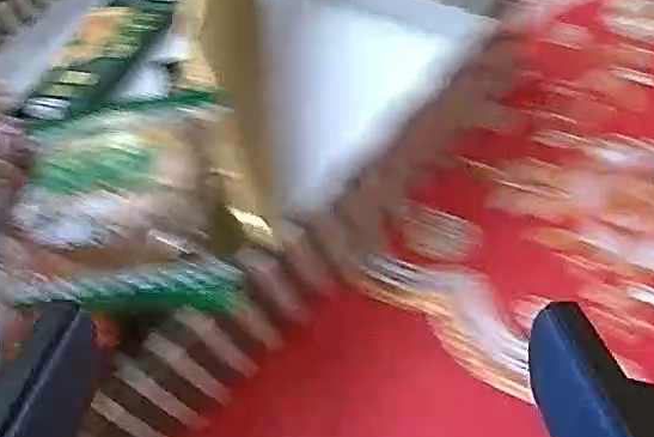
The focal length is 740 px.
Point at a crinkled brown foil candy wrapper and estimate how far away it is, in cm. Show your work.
Location: (217, 16)
Edge pixels: (176, 81), (264, 73)
Span in the image = √((264 − 176)² + (81 − 73)²) = 88 px
Actual span ≈ 3.1 cm
Depth = focal length × actual span / span in the image = 740 × 3.1 / 88 = 26.1 cm
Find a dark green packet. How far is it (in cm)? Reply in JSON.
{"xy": [117, 32], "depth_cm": 32.8}
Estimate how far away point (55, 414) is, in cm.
9.5
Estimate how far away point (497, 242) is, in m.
0.21
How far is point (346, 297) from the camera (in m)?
0.21
